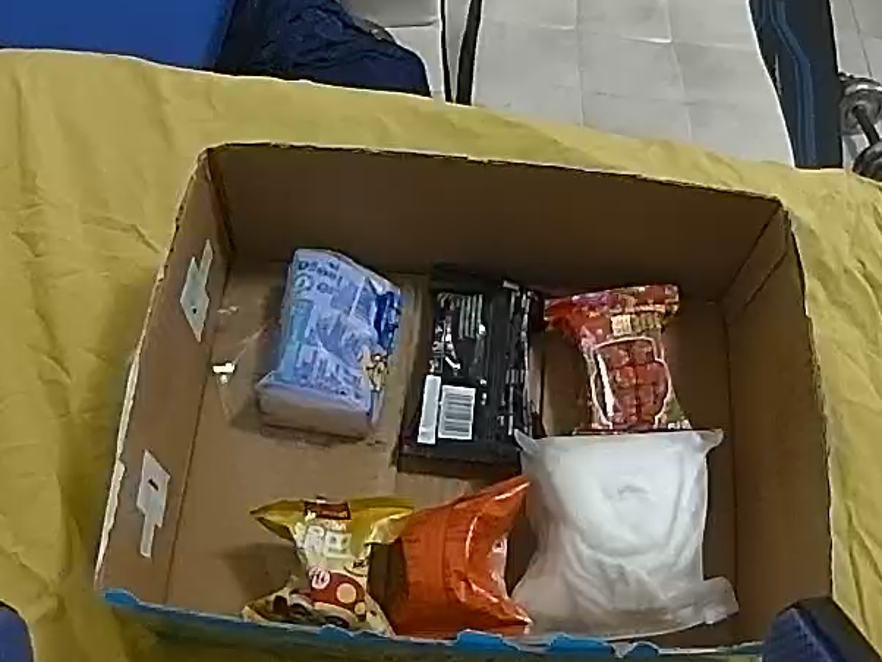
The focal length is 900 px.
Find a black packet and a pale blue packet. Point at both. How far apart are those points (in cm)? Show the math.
Black packet: pixel (466, 366), depth: about 51.1 cm
Pale blue packet: pixel (328, 344), depth: about 49.0 cm
Offset in the image plane: about 7.8 cm
Depth offset = 51.1 - 49.0 = 2.1 cm
Total distance = sqrt(offset in the image plane^2 + depth offset^2) = sqrt(7.8^2 + 2.1^2) = 8.1 cm
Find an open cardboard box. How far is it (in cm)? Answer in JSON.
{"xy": [805, 403], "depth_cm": 42.2}
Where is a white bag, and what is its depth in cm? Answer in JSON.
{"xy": [624, 525], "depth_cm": 42.3}
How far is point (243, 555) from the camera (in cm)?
47.4
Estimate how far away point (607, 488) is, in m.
0.431
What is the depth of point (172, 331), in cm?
46.0
